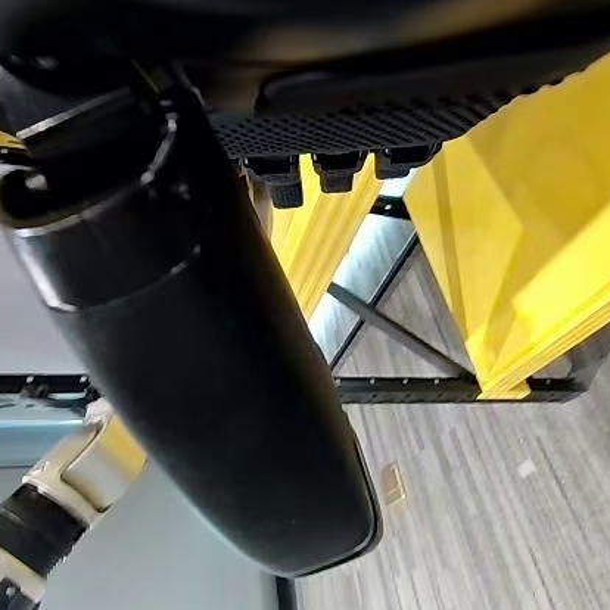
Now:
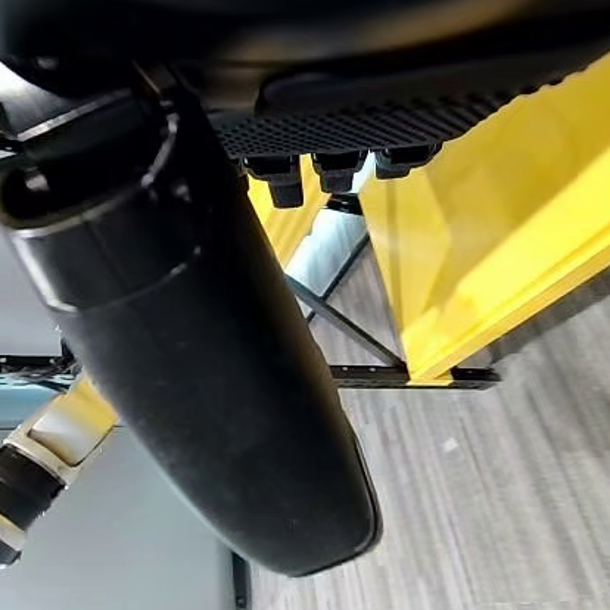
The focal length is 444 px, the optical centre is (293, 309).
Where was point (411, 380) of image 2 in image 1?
[483, 393]
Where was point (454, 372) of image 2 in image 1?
[531, 382]
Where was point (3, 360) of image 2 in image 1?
[30, 379]
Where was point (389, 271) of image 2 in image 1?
[446, 276]
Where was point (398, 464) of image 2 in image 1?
[467, 491]
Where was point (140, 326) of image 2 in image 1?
on the gripper
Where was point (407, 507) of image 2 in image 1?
[482, 540]
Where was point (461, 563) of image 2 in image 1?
[554, 606]
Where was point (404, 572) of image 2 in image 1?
out of view
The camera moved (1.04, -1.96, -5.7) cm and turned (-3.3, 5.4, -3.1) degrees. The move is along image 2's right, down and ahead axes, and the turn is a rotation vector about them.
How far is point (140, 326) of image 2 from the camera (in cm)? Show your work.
Match in image 1: it moves with the camera, so can't triangulate
Depth ≈ 5.6 cm
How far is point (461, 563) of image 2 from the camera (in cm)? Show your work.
Match in image 1: (554, 606)
Lens distortion: small
With the camera's turn undone = (554, 606) rotated by (3.3, -5.4, 3.1) degrees = (478, 569)
Parallax in x = 478 − 461 = 17 px
Pixels from centre = 478 − 293 = 185 px
Depth = (focal length × move right − pixels from centre × move ahead) / parallax = (444 × 1.04 − 185 × (-5.7)) / 17 = (461.76 − (-1054.5)) / 17 = 1516.26 / 17 = 89.2 cm
